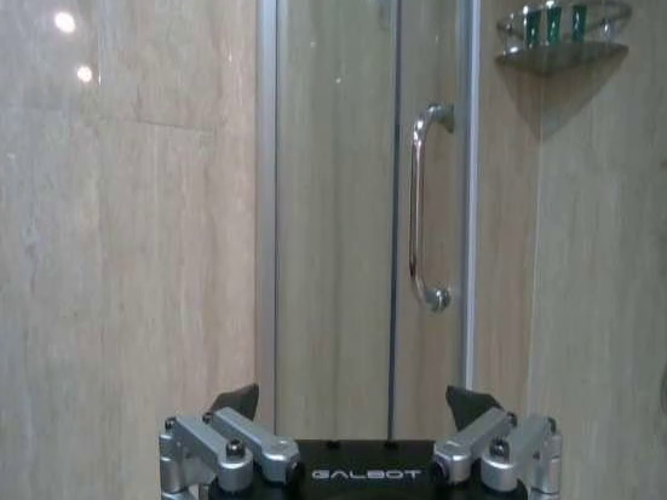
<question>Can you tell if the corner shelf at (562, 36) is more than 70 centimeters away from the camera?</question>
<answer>yes</answer>
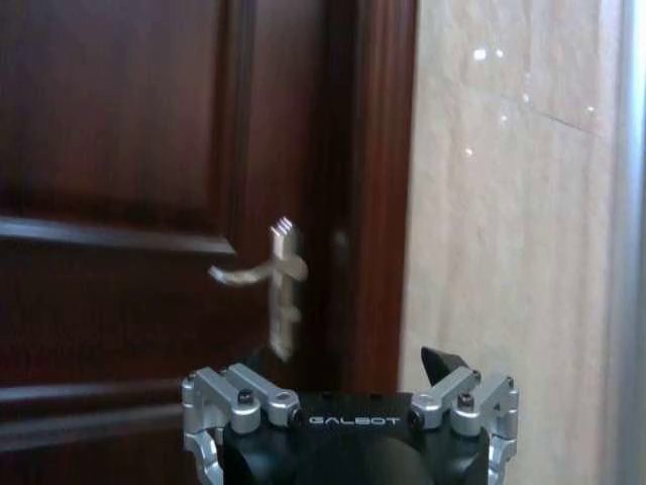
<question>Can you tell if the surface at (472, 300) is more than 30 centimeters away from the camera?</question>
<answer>yes</answer>
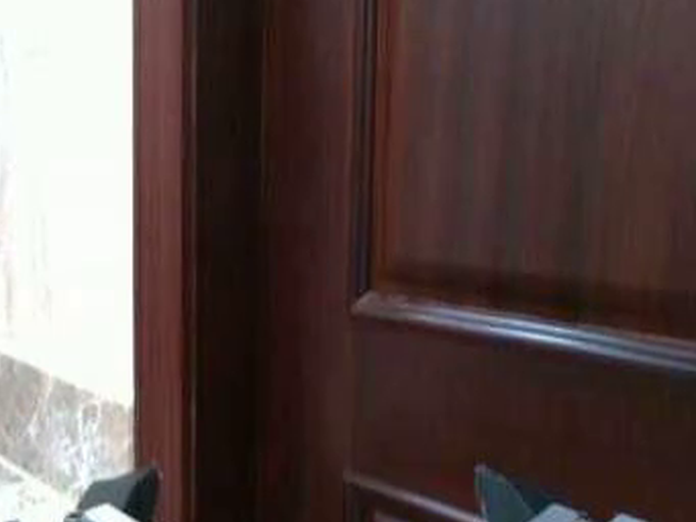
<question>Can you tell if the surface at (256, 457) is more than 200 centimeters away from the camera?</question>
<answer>no</answer>
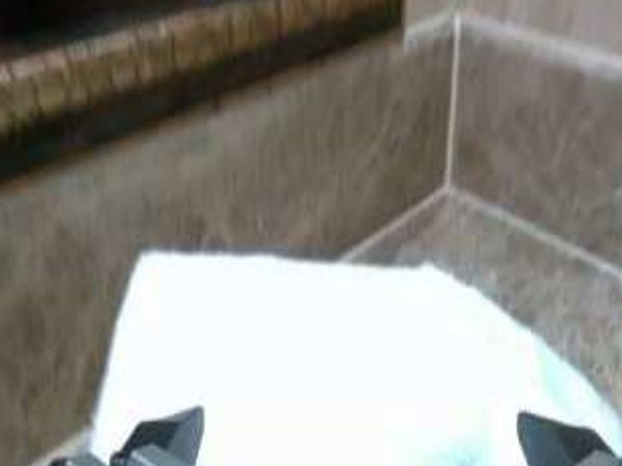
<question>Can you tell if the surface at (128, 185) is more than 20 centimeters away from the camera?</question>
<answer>yes</answer>
